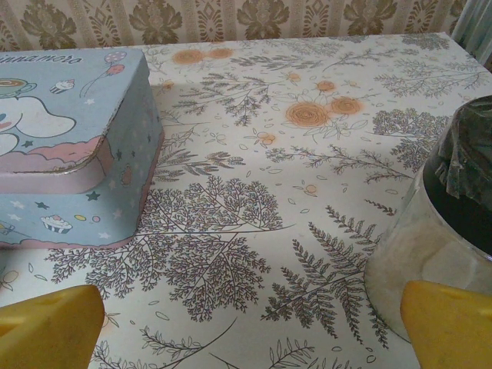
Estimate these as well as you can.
Prompt: Sweeping left in the camera image, does the gripper travel toward or away from the dark-lidded jar at <437, 231>?
Response: away from

Prompt: Should a centred tool travel towards or away from the left side of the frame to grab the light blue tin at <69, 146>?
Response: towards

